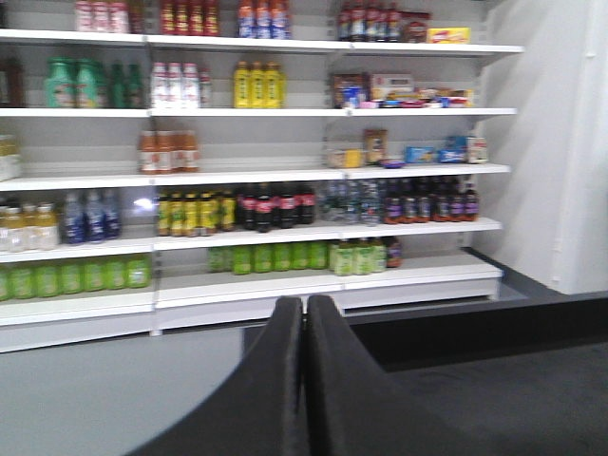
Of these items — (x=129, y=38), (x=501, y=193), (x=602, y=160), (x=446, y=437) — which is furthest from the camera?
(x=501, y=193)

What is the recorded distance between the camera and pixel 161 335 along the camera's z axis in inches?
82.40

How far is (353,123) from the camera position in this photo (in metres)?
2.485

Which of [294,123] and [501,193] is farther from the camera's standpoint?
[501,193]

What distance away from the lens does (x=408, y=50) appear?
7.203 feet

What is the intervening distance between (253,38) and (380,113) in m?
0.653

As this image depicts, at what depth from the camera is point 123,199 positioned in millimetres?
2292

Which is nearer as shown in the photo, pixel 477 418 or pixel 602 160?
pixel 477 418

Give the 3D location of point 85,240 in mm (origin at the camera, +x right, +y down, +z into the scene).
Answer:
(-941, 118, 2071)

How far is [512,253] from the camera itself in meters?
2.596

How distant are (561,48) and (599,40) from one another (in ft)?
0.685

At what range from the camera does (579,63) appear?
2108 millimetres

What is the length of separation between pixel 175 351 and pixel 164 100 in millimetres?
1064

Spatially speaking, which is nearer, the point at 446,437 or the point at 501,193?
the point at 446,437

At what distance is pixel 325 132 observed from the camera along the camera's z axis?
8.071 feet

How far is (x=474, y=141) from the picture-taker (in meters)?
2.509

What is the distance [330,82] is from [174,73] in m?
0.792

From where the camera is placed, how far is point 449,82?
2.546 metres

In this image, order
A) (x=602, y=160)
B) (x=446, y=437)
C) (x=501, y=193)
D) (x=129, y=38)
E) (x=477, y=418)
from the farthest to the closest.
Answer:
(x=501, y=193) → (x=602, y=160) → (x=129, y=38) → (x=477, y=418) → (x=446, y=437)

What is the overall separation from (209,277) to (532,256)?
166.7cm

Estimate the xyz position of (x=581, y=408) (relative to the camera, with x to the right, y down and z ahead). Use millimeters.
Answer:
(343, 238, 577)

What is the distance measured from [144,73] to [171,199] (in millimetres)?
600

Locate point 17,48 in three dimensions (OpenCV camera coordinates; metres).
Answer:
(-1.207, -0.705, 2.017)
